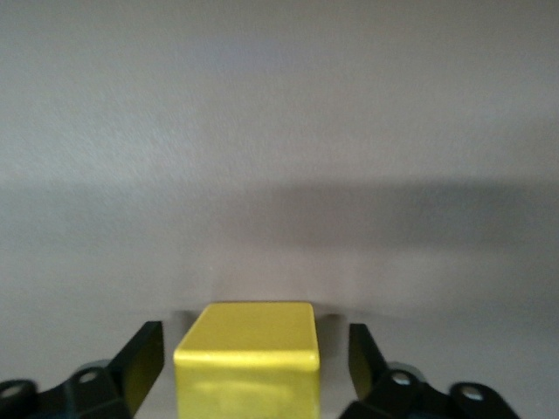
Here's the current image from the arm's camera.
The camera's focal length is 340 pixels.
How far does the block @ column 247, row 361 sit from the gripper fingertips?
approx. 5.3 cm
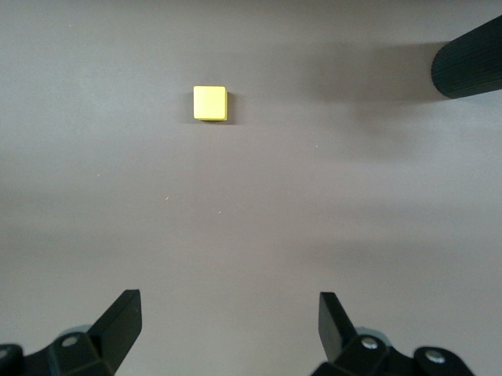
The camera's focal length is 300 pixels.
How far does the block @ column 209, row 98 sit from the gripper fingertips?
approx. 37.6 cm
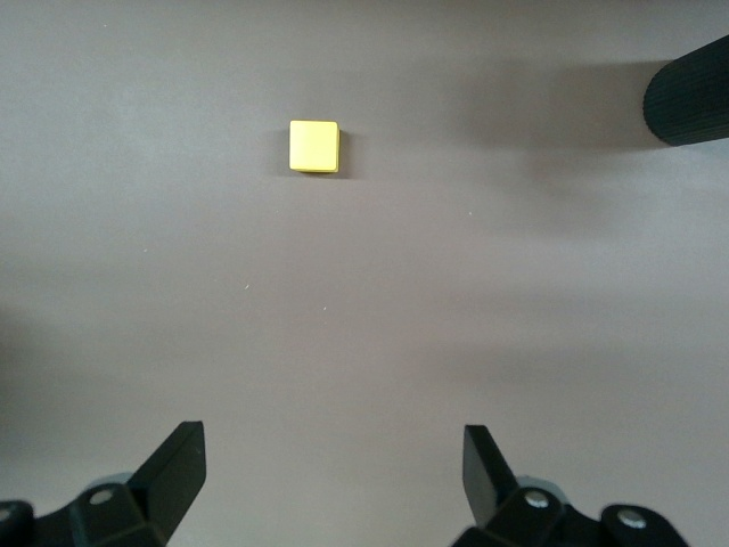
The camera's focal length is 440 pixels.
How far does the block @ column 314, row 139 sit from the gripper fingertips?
approx. 36.3 cm
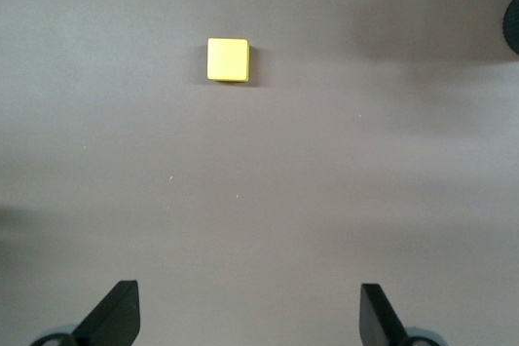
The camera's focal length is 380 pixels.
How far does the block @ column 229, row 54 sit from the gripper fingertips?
approx. 36.2 cm
